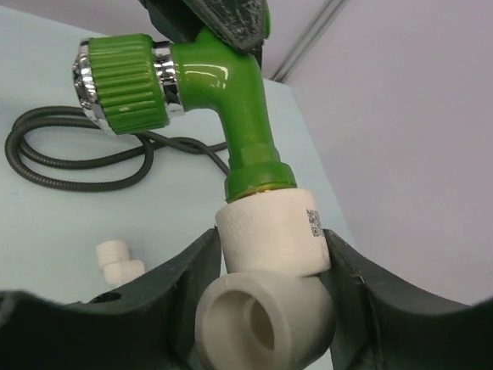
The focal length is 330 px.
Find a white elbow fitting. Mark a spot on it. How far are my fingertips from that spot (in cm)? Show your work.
Where the fingertips would meet: at (269, 235), depth ≈ 14.9 cm
White elbow fitting: at (274, 315), depth ≈ 9.3 cm
Forward = object depth - fingertip depth = 9.3 - 14.9 = -5.6 cm
Right of the fingertips ≈ 0.2 cm
Down from the fingertips ≈ 1.6 cm
Total distance = √(forward² + right² + down²) = √((-5.6)² + 0.2² + 1.6²) = 5.8 cm
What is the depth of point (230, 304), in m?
0.10
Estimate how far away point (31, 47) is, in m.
0.53
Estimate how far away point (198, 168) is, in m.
0.59
